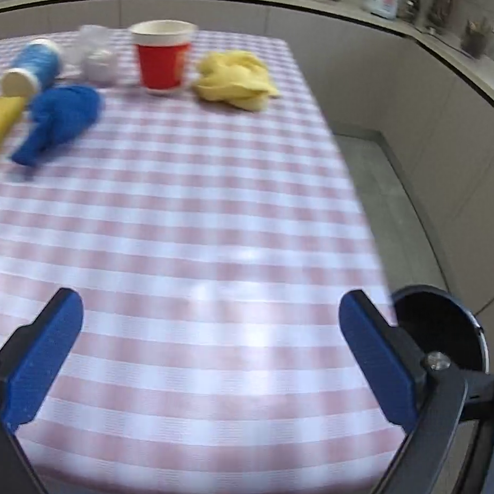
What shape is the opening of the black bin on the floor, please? The opening of the bin is round.
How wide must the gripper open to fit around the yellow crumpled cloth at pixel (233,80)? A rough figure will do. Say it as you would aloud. Four inches
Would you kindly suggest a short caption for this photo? Gripper over a checked kitchen table
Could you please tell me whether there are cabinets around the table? Yes, there are.
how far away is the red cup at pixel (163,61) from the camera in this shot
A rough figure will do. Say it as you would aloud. Fourteen inches
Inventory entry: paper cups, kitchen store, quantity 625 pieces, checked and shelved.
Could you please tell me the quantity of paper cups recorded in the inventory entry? 625 pieces
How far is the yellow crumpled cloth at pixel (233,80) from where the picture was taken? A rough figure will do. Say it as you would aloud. Fourteen inches
